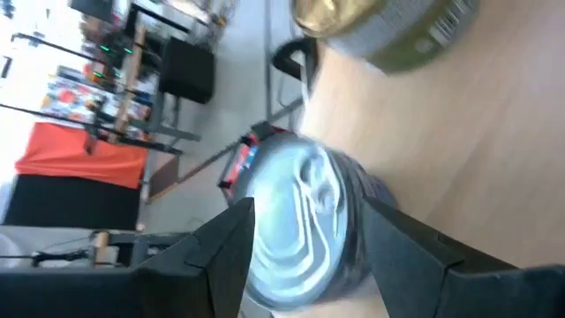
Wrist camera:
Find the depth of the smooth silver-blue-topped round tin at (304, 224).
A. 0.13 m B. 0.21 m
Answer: A. 0.13 m
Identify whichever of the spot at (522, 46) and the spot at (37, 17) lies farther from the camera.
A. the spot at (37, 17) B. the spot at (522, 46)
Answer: A. the spot at (37, 17)
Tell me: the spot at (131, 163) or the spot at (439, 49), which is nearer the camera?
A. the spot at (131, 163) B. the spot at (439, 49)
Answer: B. the spot at (439, 49)
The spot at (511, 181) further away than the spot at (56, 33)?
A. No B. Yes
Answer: A. No
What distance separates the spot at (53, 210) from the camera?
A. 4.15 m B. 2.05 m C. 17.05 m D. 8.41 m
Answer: B. 2.05 m
